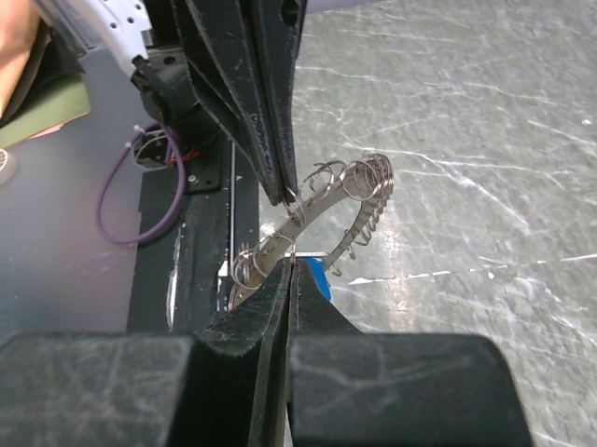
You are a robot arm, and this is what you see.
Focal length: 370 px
Work out how far pixel (x=541, y=189) is from the camera's viewpoint.
A) 43.3 cm
B) 84.1 cm
C) 22.3 cm
Answer: A
Work out how far pixel (x=71, y=237) is from the camera's viewpoint.
A) 28.9 cm
B) 48.7 cm
Answer: B
Work out how far pixel (x=413, y=318) is from the camera's viewpoint.
A) 38.3 cm
B) 17.6 cm
C) 8.1 cm
Answer: A
Work out how far pixel (x=305, y=345) is from the camera's viewpoint.
A) 2.1 cm
B) 3.3 cm
Answer: B
Work out how far pixel (x=215, y=81) is from the camera's viewpoint.
A) 16.9 cm
B) 36.9 cm
Answer: A
Work out how far pixel (x=275, y=101) is from the camera's viewpoint.
A) 15.2 cm
B) 29.5 cm
Answer: A
Give an estimate of the distance between pixel (x=275, y=101) and pixel (x=215, y=81).
A) 3.7 cm
B) 5.8 cm
Answer: A
